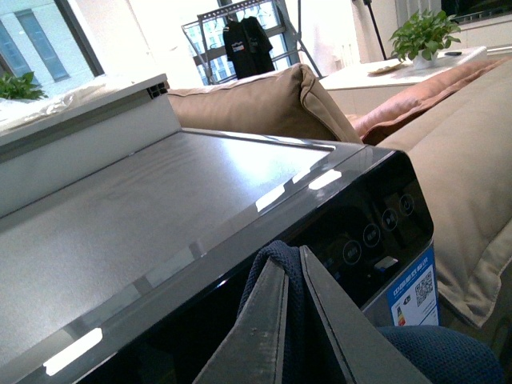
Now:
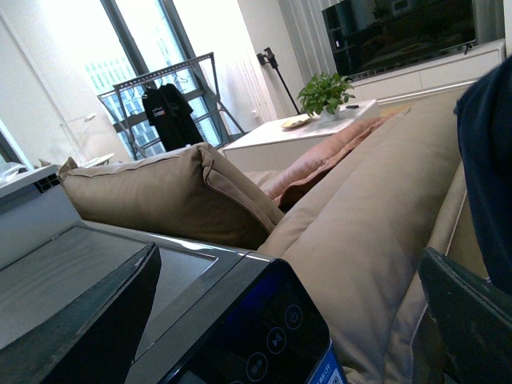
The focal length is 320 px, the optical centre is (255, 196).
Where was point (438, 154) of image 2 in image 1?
out of view
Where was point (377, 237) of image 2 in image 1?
[480, 171]
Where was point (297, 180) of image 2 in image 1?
[383, 121]
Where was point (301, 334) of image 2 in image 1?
[408, 224]
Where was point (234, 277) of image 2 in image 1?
[354, 163]
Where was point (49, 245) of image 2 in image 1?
[157, 145]
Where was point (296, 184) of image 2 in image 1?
[382, 125]
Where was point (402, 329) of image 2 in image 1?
[492, 260]
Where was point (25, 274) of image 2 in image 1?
[142, 163]
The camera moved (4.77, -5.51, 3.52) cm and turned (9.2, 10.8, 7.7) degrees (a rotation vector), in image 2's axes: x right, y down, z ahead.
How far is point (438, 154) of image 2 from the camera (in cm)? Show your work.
In image 1: out of view, so can't triangulate
Estimated depth ~ 66.0 cm
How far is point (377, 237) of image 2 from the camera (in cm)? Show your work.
In image 1: (480, 171)
Lens distortion: small
With the camera's turn undone = (480, 171) rotated by (-9.2, -10.8, -7.7) degrees = (397, 199)
Disparity in y = 199 - 237 = -38 px
Pixels from centre = 199 - 196 = 3 px
Depth = (focal length * move down - pixels from centre * move ahead) / disparity = (320 * (-5.51) - 3 * 3.52) / (-38) = (-1763.2 - 10.56) / (-38) = -1773.76 / (-38) = 46.7 cm
